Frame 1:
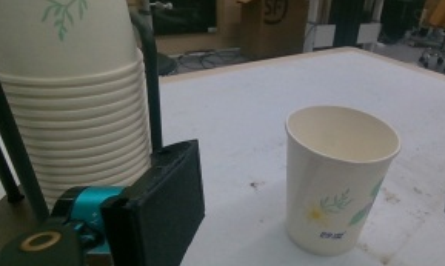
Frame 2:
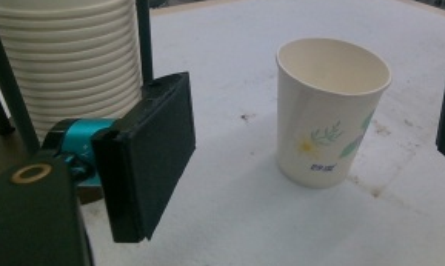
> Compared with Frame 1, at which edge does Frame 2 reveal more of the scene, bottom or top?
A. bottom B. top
A.
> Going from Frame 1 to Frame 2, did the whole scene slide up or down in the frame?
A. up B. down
A.
